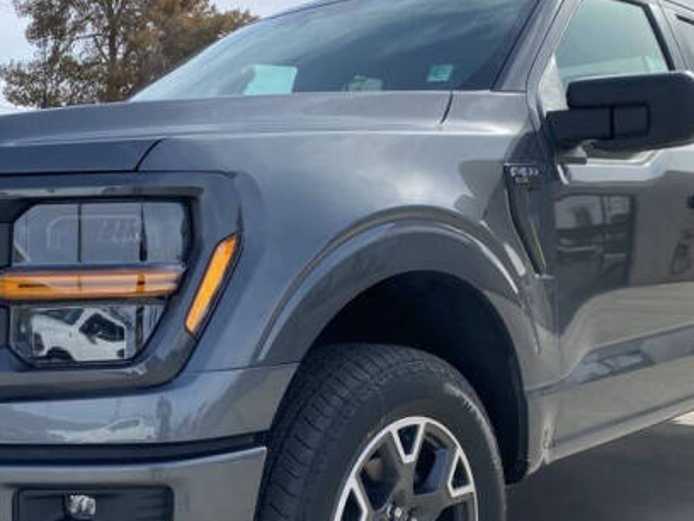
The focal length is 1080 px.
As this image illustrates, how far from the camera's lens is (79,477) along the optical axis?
5.98ft

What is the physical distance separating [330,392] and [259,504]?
0.88 feet

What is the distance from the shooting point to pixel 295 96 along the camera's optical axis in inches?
96.8

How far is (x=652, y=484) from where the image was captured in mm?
4677

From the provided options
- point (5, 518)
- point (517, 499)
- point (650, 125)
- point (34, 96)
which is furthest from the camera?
point (34, 96)

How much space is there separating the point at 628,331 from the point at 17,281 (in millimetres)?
1947

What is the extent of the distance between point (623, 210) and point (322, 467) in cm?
149

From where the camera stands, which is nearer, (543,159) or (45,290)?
(45,290)

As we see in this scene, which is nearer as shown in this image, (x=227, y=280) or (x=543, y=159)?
(x=227, y=280)

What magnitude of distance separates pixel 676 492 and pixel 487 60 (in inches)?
92.2

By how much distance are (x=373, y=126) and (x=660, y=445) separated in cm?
367

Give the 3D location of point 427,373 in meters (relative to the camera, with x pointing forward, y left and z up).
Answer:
(2.37, -0.18, -0.25)

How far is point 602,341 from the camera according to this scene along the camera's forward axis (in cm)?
311

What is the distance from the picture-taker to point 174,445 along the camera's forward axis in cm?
187

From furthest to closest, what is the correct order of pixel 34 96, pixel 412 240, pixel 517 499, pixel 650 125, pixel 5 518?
1. pixel 34 96
2. pixel 517 499
3. pixel 650 125
4. pixel 412 240
5. pixel 5 518

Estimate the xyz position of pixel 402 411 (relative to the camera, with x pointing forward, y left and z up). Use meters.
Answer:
(2.28, -0.12, -0.32)

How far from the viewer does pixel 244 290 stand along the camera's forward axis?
1956mm

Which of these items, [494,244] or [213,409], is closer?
[213,409]

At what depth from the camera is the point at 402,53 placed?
10.4 feet

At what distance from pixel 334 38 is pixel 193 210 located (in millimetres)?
1611

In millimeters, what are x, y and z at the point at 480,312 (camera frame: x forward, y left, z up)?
(2645, -322, -126)

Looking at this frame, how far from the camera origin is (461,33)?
3173mm

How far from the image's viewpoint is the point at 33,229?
6.33 ft
